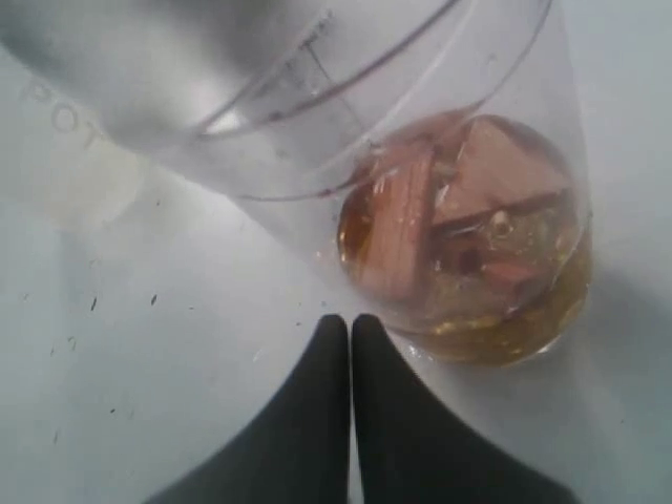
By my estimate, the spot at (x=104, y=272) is 345 mm from the camera.
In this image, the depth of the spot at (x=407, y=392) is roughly 83 mm.
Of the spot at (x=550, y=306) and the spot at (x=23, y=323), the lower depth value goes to the spot at (x=550, y=306).
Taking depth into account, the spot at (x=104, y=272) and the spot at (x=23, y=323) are 68 mm apart.
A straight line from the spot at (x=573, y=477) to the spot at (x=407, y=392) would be 124 mm long.
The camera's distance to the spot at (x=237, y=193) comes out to 325 mm.
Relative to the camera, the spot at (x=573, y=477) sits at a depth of 172 mm.
